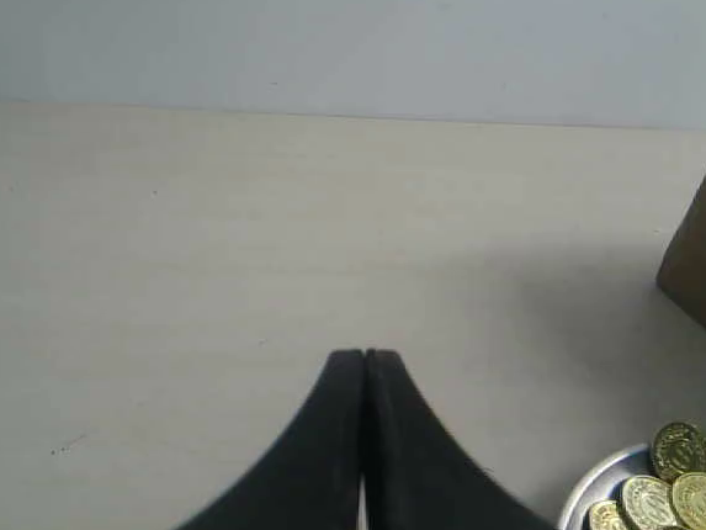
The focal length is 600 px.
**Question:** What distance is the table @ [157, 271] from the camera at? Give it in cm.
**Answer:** 42.0 centimeters.

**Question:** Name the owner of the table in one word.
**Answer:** Unknown

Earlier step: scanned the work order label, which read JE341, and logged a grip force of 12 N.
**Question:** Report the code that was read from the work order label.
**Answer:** The code was JE341.

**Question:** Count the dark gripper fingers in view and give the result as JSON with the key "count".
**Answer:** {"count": 2}

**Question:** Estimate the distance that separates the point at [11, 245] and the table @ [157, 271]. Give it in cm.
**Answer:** 10.6 centimeters.

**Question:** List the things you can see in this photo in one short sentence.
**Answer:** A pale table holds a silvery plate of gold-coloured coins and part of a brown object, with two dark gripper fingers in front.

